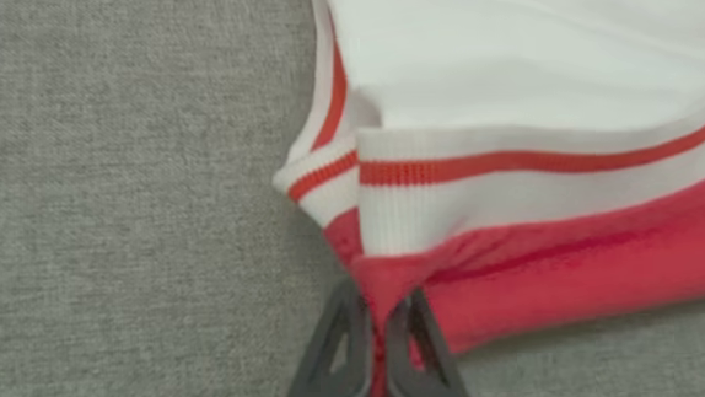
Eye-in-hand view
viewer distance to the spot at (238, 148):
14.6 cm.
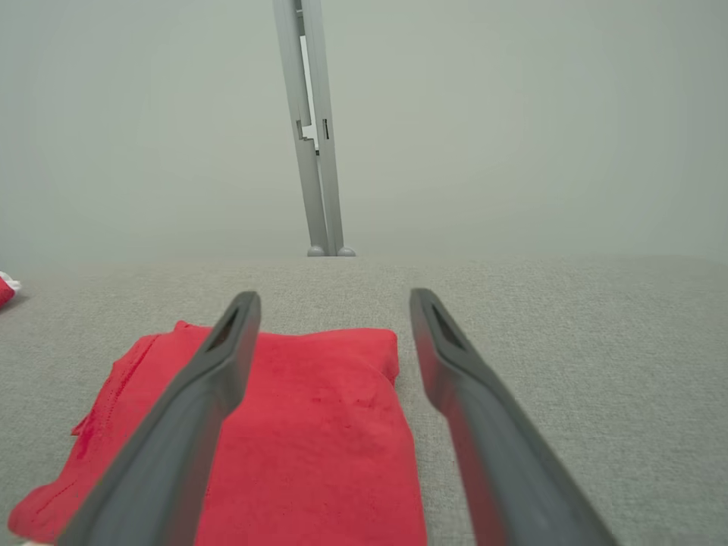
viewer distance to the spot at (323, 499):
18.5 cm.
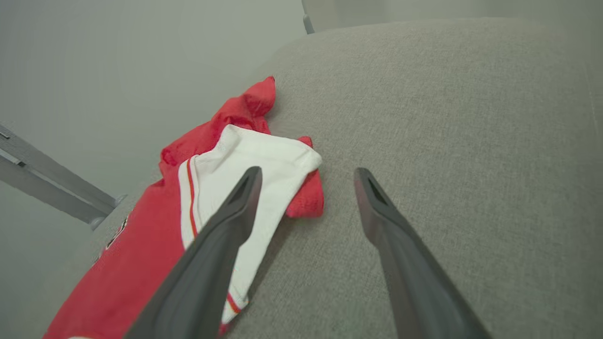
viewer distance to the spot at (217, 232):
7.1 cm.
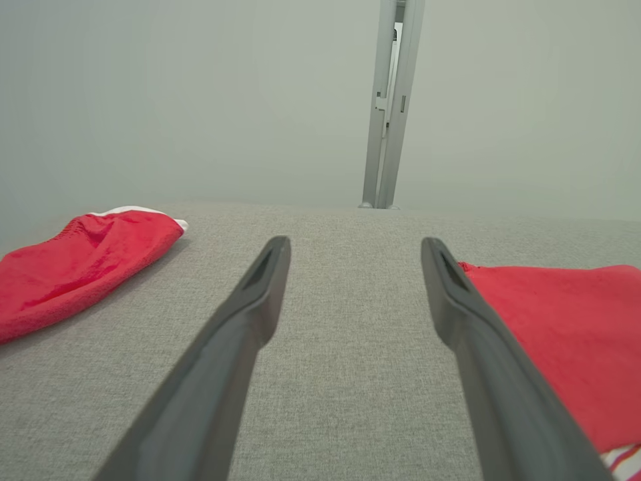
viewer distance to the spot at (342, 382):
23.4 cm.
